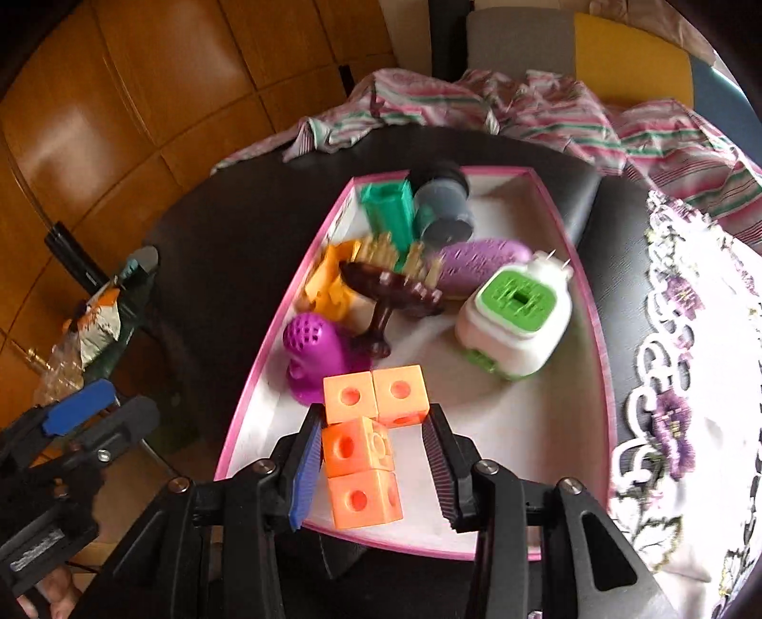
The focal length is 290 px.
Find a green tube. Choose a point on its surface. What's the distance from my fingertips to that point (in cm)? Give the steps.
Where the fingertips would meet: pixel (376, 413), depth ≈ 12.9 cm
Green tube: pixel (388, 205), depth ≈ 19.0 cm
Ahead = object depth − fingertip depth = 19.0 − 12.9 = 6.1 cm
Right of the fingertips ≈ 0.9 cm
Down from the fingertips ≈ -12.5 cm
Distance = √(ahead² + right² + down²) = √(6.1² + 0.9² + (-12.5)²) = 13.9 cm
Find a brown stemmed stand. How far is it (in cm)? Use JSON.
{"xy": [386, 295], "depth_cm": 14.9}
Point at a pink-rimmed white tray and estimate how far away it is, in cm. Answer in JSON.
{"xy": [598, 334], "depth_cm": 12.0}
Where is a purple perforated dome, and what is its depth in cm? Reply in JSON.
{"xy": [317, 353], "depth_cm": 15.2}
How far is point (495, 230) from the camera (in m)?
0.222
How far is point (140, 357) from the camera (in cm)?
26.6
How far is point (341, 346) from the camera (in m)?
0.164
